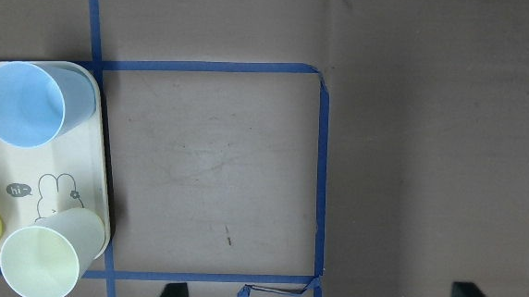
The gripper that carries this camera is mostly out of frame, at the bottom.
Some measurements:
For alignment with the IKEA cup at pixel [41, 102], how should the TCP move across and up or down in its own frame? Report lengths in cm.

27.4 centimeters left, 6.1 centimeters up.

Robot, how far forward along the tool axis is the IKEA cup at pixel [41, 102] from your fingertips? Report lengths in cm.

29.1 centimeters.

